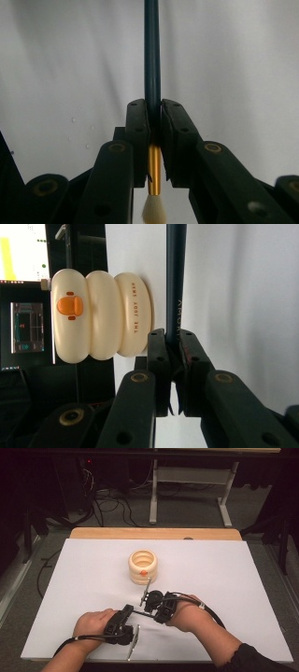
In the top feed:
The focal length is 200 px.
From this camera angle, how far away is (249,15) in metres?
0.152

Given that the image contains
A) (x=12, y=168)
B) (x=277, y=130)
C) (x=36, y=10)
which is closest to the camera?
(x=36, y=10)

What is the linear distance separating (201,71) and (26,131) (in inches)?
5.55

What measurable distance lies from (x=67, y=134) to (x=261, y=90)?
15.4 centimetres

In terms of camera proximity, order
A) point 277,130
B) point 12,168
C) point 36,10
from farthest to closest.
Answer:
1. point 12,168
2. point 277,130
3. point 36,10

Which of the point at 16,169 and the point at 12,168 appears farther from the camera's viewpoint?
the point at 12,168

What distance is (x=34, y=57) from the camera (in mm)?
142

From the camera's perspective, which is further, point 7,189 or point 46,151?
point 7,189

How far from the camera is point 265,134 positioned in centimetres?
16.7

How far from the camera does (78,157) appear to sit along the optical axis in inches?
6.16

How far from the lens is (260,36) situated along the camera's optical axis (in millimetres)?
155

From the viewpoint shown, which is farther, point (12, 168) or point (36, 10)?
point (12, 168)

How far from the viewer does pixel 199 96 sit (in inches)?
6.17

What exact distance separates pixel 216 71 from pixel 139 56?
0.192 feet

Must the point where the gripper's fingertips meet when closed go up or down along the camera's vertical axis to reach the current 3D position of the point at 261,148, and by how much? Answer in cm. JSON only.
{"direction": "down", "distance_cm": 2.2}

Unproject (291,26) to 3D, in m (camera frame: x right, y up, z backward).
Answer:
(0.106, 0.064, -0.157)

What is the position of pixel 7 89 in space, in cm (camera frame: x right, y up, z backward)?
(-10.6, 1.6, -14.4)

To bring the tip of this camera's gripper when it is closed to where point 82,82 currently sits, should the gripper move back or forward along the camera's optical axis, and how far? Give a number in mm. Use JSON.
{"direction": "forward", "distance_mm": 35}

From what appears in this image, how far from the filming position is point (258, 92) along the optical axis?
0.161 metres

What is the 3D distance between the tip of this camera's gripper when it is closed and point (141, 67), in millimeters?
54

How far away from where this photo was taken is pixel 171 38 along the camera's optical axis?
149 millimetres

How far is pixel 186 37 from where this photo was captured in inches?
5.89

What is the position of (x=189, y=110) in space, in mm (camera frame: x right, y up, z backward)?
(30, 1, -158)

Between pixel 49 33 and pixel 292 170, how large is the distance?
21.8cm

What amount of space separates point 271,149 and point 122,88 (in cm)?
12.9

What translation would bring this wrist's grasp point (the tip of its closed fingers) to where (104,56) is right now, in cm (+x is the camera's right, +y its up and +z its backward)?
(-3.5, 4.7, -3.3)

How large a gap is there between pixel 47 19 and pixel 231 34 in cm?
13.3
